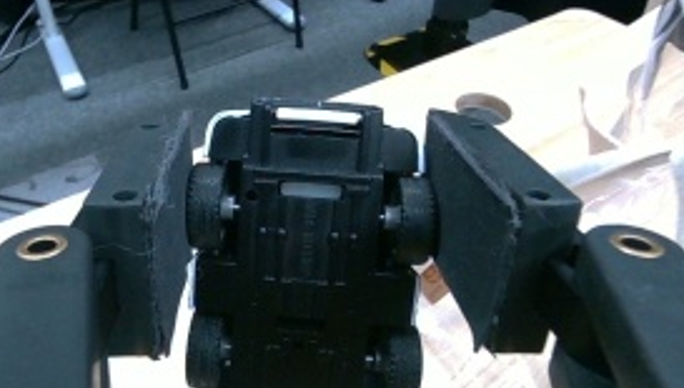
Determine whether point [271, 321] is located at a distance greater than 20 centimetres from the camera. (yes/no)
no
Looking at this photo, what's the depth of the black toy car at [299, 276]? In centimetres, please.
Somewhere near 10.5 centimetres.
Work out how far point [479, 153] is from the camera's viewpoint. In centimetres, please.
9.7 centimetres or so.
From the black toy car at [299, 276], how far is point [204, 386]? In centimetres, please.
3.0 centimetres or so.
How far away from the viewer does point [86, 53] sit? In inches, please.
Depth: 68.2 inches.
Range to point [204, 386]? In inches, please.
Maybe 4.3 inches.
